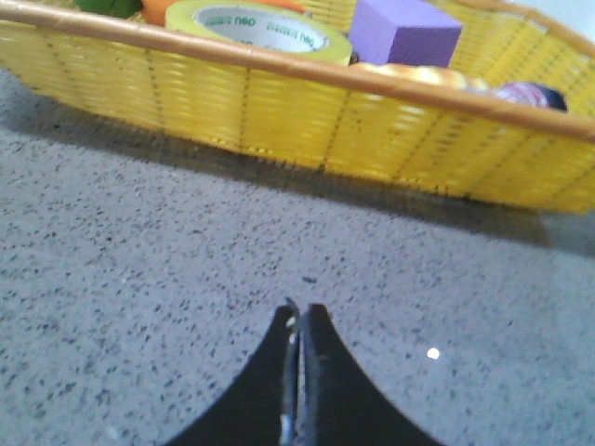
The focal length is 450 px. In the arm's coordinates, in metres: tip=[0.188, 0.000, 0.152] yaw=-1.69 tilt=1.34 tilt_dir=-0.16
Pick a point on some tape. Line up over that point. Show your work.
Tape: at (260, 29)
Going straight down, the gripper lands at: (279, 434)
Error right in the image ~ -0.027 m
Error up in the image ~ 0.252 m
Image right, in the arm's axes = (cos(yaw), sin(yaw)) = (cos(-1.69), sin(-1.69)) = (-0.119, -0.993)
Image up, in the arm's axes = (-sin(yaw), cos(yaw)) = (0.993, -0.119)
Move = error right * image right + error up * image up = -0.027 * (-0.119, -0.993) + 0.252 * (0.993, -0.119) = (0.253, -0.003) m
New position = tip + move = (0.188, 0.000) + (0.253, -0.003) = (0.441, -0.003) m
Distance to move = sqrt(0.253**2 + (-0.003)**2) = 0.253 m
Lined up already (within 0.02 m)? 0.253 >= 0.02, so no
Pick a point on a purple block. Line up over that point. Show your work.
Purple block: at (403, 32)
Going straight down, the gripper lands at: (279, 434)
Error right in the image ~ 0.075 m
Error up in the image ~ 0.268 m
Image right, in the arm's axes = (cos(yaw), sin(yaw)) = (cos(-1.69), sin(-1.69)) = (-0.119, -0.993)
Image up, in the arm's axes = (-sin(yaw), cos(yaw)) = (0.993, -0.119)
Move = error right * image right + error up * image up = 0.075 * (-0.119, -0.993) + 0.268 * (0.993, -0.119) = (0.257, -0.106) m
New position = tip + move = (0.188, 0.000) + (0.257, -0.106) = (0.445, -0.106) m
Distance to move = sqrt(0.257**2 + (-0.106)**2) = 0.278 m
Lined up already (within 0.02 m)? 0.278 >= 0.02, so no
